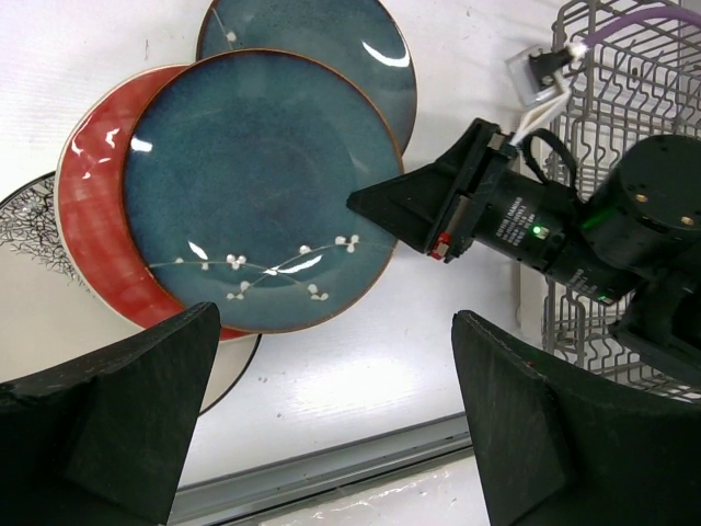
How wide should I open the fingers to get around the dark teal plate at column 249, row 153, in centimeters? 16.8 cm.
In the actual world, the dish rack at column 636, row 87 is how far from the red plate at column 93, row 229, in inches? 25.8 in.
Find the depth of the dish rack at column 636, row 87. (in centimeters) 56.3 cm.
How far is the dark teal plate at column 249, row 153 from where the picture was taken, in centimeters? 34.4 cm.
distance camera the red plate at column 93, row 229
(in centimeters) 31.0 cm.
